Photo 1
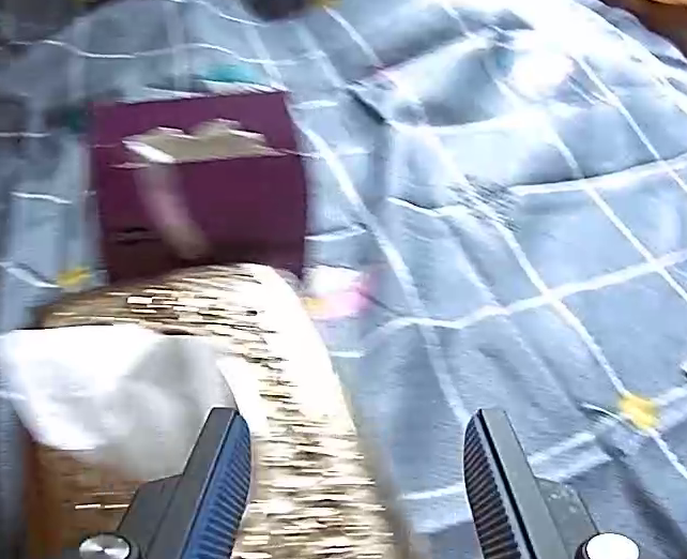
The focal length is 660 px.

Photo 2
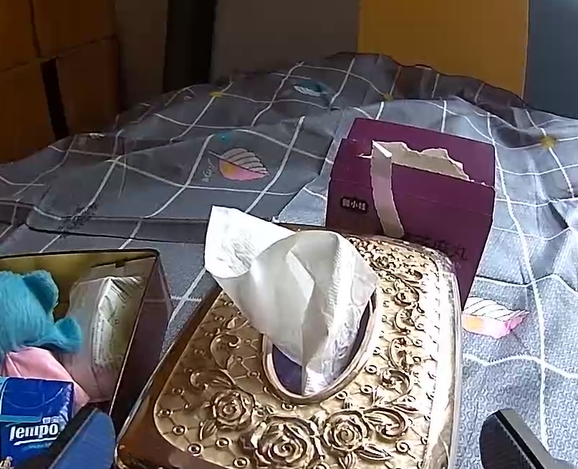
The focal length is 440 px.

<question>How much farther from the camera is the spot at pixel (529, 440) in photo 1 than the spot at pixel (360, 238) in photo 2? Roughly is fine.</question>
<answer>4 inches</answer>
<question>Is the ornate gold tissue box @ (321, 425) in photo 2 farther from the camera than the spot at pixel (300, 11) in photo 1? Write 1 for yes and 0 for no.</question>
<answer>0</answer>
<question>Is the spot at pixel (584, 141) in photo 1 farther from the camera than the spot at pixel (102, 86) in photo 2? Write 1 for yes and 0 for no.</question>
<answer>0</answer>
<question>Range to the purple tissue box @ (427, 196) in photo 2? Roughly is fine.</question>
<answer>10 inches</answer>
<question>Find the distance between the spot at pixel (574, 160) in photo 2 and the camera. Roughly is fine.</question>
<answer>23 inches</answer>
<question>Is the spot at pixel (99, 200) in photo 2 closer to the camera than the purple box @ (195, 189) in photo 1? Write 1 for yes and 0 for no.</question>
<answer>0</answer>
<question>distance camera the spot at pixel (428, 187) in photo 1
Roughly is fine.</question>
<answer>20 inches</answer>
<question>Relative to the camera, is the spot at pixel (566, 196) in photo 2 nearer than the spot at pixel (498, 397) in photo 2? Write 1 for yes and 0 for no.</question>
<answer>0</answer>
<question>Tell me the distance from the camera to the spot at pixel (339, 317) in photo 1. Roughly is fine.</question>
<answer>16 inches</answer>
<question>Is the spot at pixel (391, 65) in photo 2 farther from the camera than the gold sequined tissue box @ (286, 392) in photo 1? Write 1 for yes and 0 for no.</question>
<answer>1</answer>
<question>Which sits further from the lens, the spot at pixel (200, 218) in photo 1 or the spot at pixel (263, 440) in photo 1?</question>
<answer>The spot at pixel (200, 218) in photo 1</answer>
